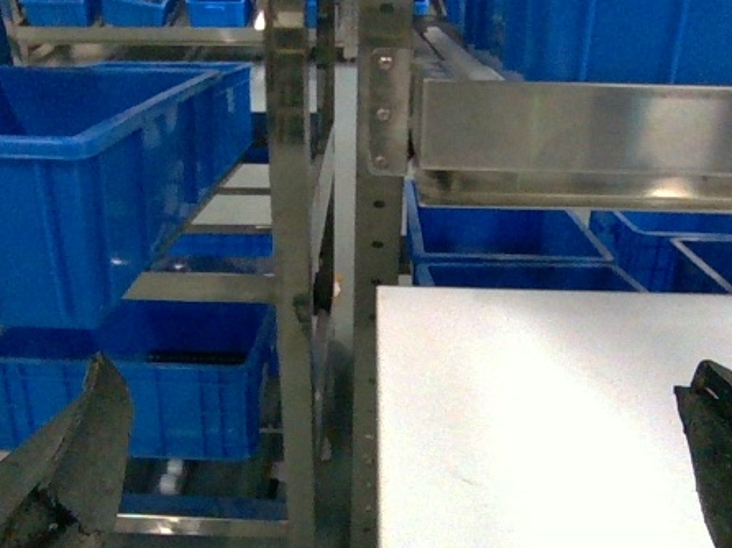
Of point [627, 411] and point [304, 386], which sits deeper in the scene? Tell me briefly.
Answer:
The more distant is point [304, 386].
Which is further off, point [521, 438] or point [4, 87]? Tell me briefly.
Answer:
Probably point [4, 87].
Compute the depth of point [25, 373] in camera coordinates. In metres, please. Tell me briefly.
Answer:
Close to 0.954 m.
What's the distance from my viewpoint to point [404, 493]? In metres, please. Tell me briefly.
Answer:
It's roughly 0.413 m from the lens.
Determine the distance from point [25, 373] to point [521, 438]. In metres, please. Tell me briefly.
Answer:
My estimate is 0.780 m.
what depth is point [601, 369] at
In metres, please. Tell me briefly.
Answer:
Somewhere near 0.513 m.
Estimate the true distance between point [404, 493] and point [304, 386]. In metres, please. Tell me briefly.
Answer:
approx 0.410 m
